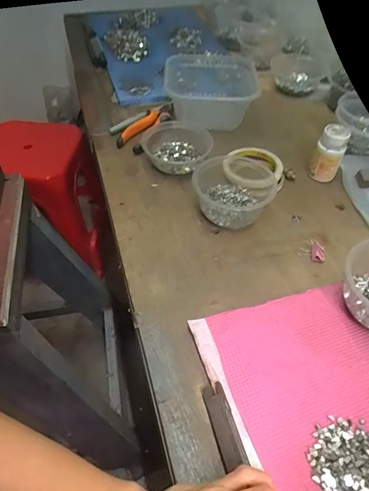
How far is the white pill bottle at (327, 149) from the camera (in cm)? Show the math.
Edge pixels: (340, 124), (316, 181)
True span ≈ 10.0 cm
Span in the image = √((340 − 316)² + (181 − 124)²) = 62 px
Focal length ≈ 360 px
Distance from the camera = focal length × true span / span in the image = 360 × 10.0 / 62 = 58.1 cm
